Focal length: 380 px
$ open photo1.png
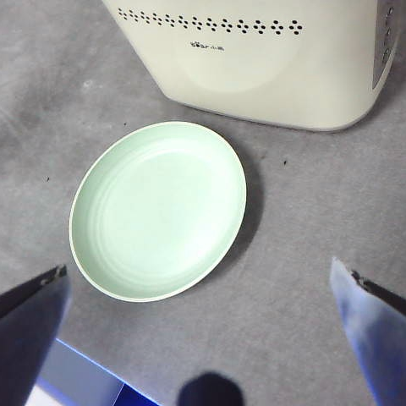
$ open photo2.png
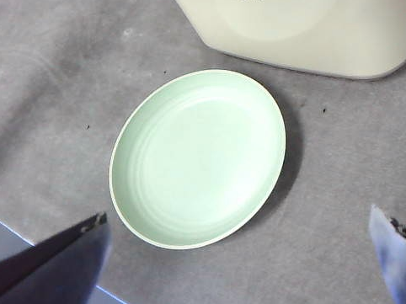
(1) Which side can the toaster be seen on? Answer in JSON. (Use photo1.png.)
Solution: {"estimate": "right"}
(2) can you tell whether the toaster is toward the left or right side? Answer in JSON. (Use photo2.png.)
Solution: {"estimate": "right"}
